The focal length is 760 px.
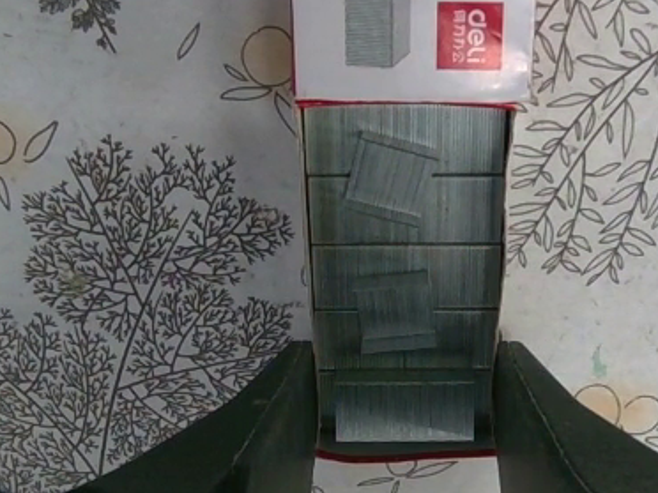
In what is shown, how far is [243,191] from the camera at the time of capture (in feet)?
0.470

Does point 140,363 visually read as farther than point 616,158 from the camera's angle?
Yes

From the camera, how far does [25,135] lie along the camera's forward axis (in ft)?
0.472

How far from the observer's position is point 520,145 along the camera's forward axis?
135mm

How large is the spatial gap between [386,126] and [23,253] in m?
0.075

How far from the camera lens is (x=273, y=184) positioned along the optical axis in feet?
0.466

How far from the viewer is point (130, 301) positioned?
0.153 meters

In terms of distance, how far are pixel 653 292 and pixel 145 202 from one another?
0.098 metres

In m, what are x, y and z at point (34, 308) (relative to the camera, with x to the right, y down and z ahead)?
(-0.057, 0.012, 0.156)

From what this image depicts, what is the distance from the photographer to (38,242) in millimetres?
151

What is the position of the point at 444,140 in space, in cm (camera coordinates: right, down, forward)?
(1.9, -1.7, 12.4)

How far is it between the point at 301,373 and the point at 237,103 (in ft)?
0.162

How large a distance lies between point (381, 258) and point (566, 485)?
63 mm

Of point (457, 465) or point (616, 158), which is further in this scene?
point (457, 465)

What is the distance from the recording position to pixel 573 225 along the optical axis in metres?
0.139

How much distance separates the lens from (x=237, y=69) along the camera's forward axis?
13.6 centimetres

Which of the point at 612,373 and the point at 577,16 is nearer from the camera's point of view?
the point at 577,16

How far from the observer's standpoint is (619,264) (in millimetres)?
140

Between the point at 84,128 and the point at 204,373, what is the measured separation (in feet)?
0.172

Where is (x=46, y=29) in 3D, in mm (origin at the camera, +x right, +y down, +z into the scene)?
(-48, -37, 137)

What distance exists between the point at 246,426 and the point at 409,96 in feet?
0.186
